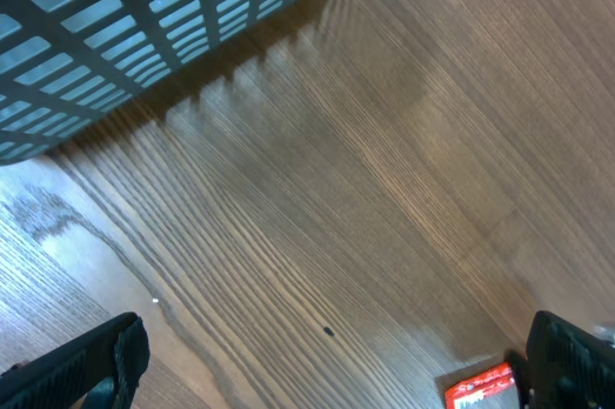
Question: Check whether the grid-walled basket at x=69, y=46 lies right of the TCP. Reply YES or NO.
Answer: NO

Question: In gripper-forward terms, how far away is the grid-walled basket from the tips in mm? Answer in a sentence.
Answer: Along the gripper's pointing direction, the grid-walled basket lies ahead of the fingertips by 122 millimetres.

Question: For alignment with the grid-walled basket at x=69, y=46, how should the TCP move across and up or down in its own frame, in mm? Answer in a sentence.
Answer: To line the gripper up with the grid-walled basket at x=69, y=46 in its own frame, it should move 127 millimetres left and 58 millimetres up.

